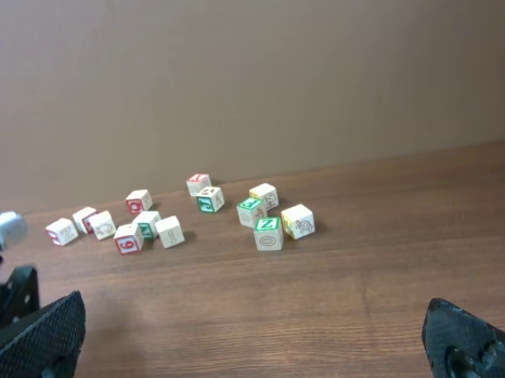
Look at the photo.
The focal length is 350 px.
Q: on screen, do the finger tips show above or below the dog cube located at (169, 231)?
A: below
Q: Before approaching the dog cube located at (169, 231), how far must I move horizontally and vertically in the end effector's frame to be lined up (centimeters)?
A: left by 11.8 centimeters, then down by 18.2 centimeters
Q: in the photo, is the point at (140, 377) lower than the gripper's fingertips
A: yes
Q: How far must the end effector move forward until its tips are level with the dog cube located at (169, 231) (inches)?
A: 13.2 inches
